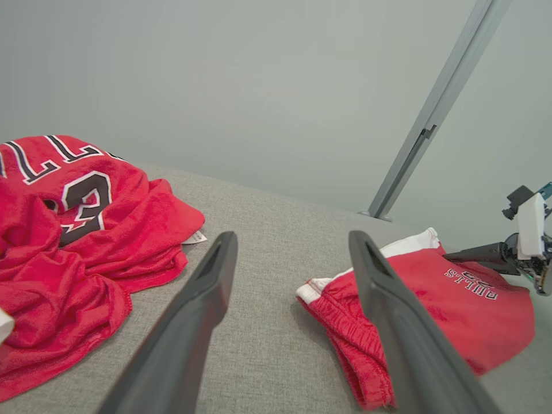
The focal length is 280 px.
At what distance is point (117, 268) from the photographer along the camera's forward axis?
0.214 meters

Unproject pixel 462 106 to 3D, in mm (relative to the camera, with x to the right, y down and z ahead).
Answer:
(426, -231, 611)

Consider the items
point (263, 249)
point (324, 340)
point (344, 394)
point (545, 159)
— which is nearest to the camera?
point (344, 394)

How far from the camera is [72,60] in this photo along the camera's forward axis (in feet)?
1.826

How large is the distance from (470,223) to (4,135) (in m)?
1.195

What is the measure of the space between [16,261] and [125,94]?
0.514 m

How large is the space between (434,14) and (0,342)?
28.62 inches

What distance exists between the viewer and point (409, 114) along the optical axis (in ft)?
2.034

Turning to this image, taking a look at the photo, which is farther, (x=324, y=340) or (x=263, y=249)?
(x=263, y=249)

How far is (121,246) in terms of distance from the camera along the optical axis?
0.722 ft

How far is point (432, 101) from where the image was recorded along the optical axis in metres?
0.607

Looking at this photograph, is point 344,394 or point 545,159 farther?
point 545,159

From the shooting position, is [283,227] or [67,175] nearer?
[67,175]

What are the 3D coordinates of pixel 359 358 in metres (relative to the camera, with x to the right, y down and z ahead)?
(0.055, 0.101, 0.187)

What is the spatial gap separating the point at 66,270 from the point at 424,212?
79.8 centimetres

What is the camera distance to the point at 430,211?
768 millimetres

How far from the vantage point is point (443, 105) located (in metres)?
0.614

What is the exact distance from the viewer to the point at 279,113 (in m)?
0.617

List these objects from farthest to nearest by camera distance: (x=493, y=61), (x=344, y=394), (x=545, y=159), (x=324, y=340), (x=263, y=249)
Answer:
(x=545, y=159)
(x=493, y=61)
(x=263, y=249)
(x=324, y=340)
(x=344, y=394)

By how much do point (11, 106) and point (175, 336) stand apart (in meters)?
0.801

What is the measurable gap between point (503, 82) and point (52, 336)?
0.832 m

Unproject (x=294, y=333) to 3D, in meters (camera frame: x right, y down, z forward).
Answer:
(0.013, 0.097, 0.220)

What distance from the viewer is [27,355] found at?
0.156 metres
